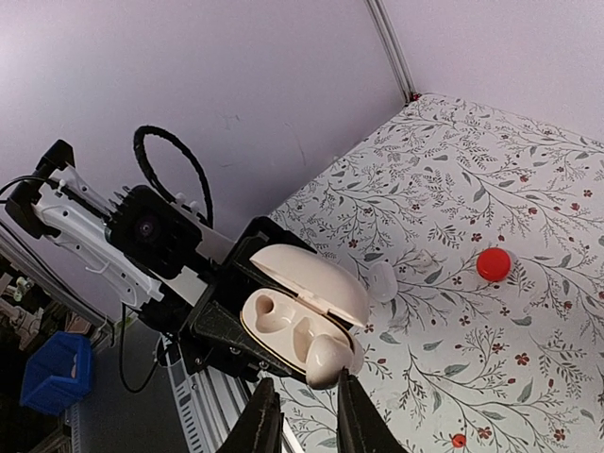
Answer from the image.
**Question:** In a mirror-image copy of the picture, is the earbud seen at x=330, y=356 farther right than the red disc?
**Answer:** yes

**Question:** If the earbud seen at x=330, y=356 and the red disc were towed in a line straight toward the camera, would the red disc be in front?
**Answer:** no

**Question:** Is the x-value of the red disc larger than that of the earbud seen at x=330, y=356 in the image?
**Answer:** yes

